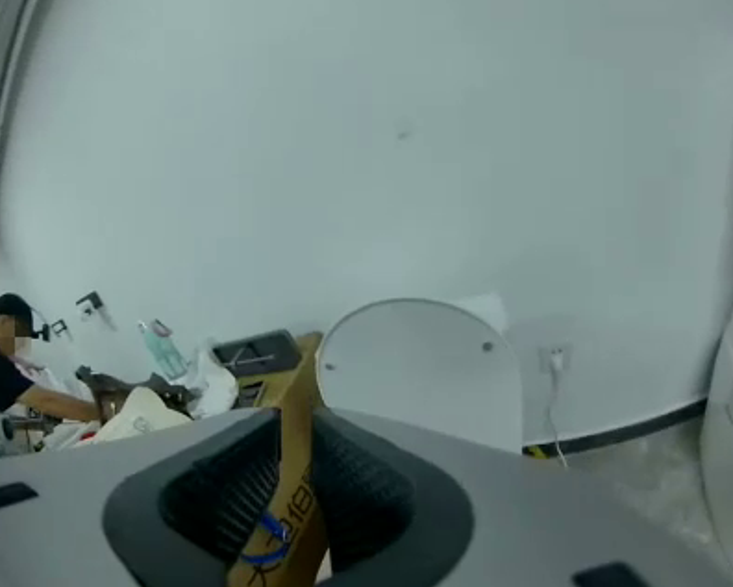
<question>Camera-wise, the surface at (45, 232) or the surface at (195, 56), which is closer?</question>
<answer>The surface at (195, 56)</answer>
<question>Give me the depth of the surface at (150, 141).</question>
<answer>Approximately 62.7 centimetres</answer>
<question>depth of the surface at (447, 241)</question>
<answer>Approximately 61.5 centimetres</answer>
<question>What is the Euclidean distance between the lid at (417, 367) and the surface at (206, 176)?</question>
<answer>Approximately 71.5 centimetres</answer>
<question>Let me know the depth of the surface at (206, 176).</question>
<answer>Approximately 65.3 centimetres</answer>
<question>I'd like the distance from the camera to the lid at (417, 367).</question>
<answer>Approximately 48.8 centimetres</answer>
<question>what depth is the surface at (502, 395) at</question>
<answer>Approximately 46.2 centimetres</answer>
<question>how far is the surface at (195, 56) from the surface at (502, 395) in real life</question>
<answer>Approximately 102.4 centimetres</answer>
